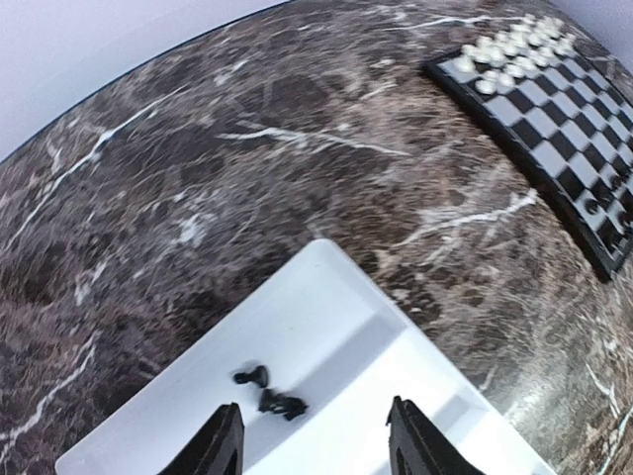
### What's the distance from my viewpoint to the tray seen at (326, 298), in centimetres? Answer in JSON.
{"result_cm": 23.5}

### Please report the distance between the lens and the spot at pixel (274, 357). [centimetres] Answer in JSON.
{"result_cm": 22.1}

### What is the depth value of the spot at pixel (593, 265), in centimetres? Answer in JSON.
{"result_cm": 23.2}

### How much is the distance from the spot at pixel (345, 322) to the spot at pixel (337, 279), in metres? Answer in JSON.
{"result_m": 0.031}

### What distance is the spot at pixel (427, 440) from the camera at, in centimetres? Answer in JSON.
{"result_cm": 6.5}

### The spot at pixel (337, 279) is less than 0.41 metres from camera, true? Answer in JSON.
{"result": true}

